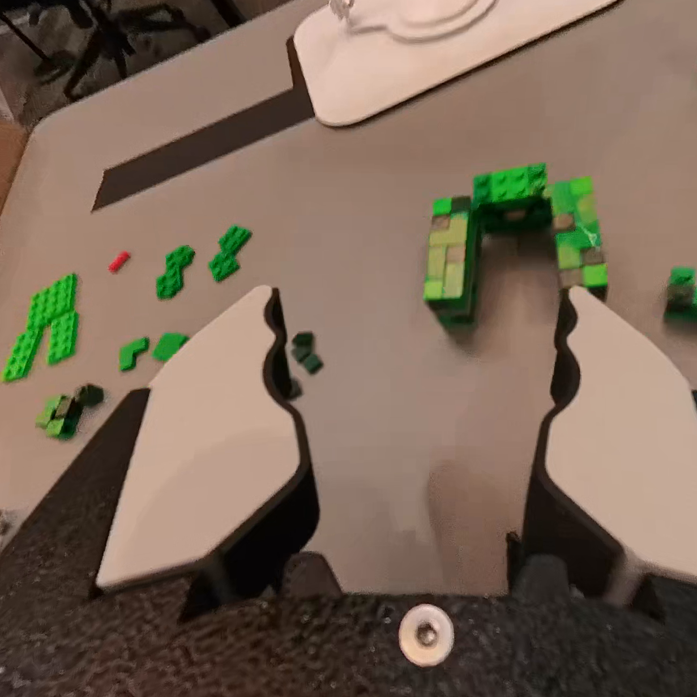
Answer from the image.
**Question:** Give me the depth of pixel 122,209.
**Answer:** Somewhere near 35.7 cm.

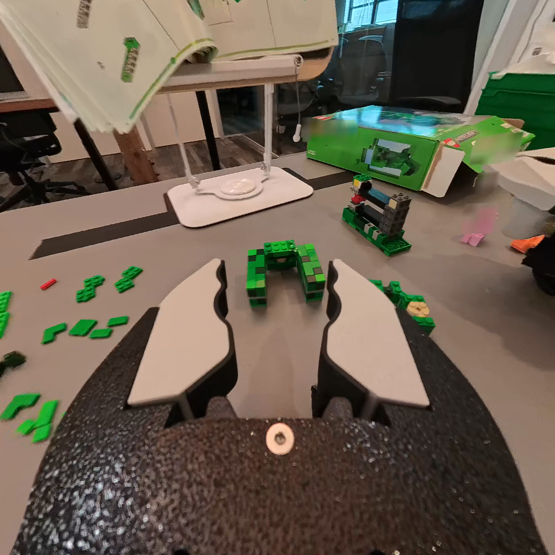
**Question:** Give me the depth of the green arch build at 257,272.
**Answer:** Somewhere near 20.9 cm.

